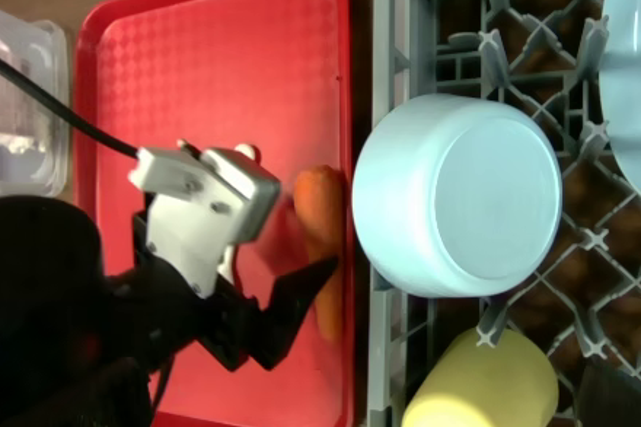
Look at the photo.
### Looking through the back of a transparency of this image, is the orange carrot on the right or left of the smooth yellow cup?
right

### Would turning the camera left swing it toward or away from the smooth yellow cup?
away from

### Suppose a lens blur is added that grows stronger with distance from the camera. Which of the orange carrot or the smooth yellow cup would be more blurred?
the orange carrot

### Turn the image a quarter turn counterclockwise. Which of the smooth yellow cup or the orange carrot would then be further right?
the smooth yellow cup

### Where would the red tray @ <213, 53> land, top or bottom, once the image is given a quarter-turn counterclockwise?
bottom

